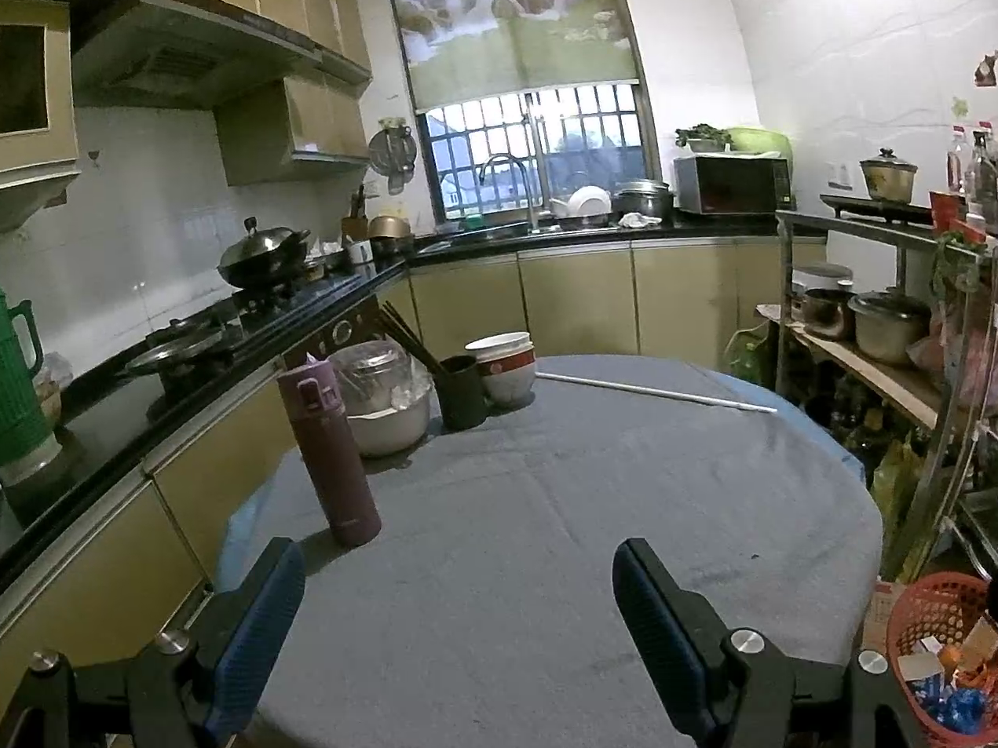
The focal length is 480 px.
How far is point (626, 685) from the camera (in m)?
0.328
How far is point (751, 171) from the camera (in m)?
1.492
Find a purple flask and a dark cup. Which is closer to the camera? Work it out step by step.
Purple flask: at (309, 390), depth ≈ 47.8 cm
Dark cup: at (462, 400), depth ≈ 78.2 cm
Comparison: 47.8 < 78.2
Closer to the camera: purple flask
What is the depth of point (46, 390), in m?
0.682
